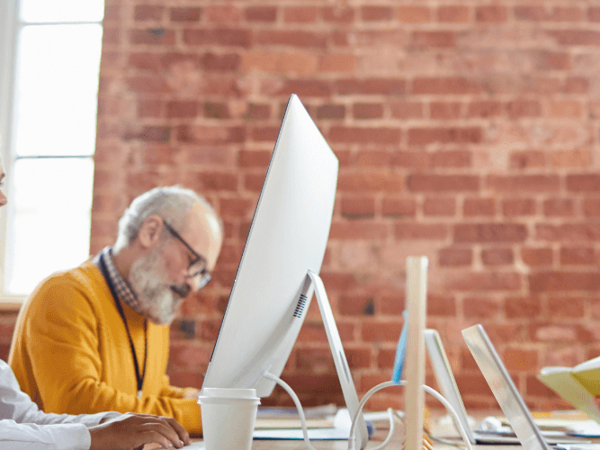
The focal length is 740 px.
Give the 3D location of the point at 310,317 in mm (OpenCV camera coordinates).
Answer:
(41, 307, 2478)

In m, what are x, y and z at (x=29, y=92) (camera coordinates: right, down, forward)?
(-1.03, -0.51, 3.05)

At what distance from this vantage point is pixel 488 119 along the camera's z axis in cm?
244

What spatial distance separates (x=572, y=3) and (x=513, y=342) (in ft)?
3.89

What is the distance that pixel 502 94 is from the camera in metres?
2.44

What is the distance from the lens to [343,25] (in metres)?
2.56

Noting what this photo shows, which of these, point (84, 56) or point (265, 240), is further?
point (84, 56)

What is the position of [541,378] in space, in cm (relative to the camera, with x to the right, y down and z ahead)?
(51, 33, 150)

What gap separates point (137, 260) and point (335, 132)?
817 mm

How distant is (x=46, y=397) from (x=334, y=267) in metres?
0.99

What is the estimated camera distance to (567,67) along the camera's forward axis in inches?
95.2

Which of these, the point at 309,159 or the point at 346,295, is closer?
the point at 309,159

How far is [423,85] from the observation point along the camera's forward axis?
249 cm

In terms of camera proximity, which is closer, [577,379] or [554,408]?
[577,379]

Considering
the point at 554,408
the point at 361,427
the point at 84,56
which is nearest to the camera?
the point at 361,427

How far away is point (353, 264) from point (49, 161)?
50.6 inches

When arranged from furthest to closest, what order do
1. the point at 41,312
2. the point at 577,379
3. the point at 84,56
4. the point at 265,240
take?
the point at 84,56 > the point at 41,312 > the point at 577,379 > the point at 265,240

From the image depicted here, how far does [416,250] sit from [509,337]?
1.40ft

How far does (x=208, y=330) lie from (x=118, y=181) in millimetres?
595

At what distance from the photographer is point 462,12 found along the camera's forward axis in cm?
249

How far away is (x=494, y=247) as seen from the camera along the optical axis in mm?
2400

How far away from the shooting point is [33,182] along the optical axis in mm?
2984

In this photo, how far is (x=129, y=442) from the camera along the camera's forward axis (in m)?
1.19
